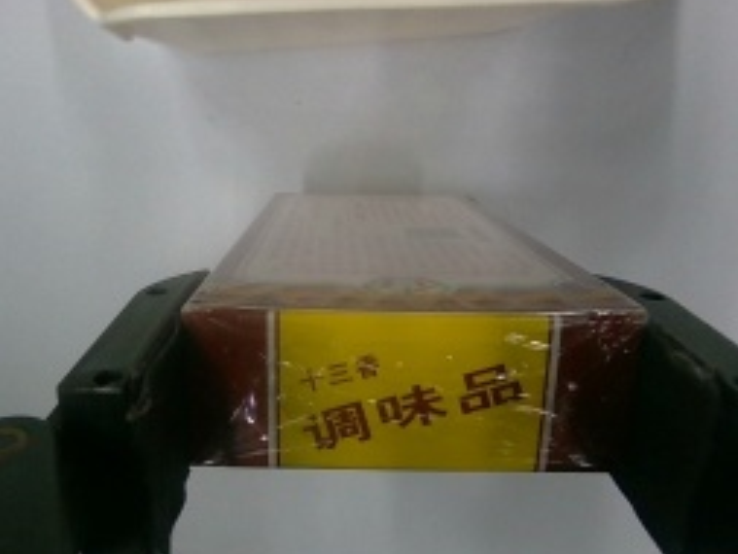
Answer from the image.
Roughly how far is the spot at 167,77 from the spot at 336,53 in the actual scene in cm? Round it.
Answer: 6
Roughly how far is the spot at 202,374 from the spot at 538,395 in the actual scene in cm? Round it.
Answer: 4
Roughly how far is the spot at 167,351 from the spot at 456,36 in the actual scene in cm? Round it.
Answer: 17
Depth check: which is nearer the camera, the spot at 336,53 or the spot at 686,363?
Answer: spot at 686,363
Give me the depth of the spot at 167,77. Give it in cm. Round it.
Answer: 21
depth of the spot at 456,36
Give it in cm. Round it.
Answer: 21
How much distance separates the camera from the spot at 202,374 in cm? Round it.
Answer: 7
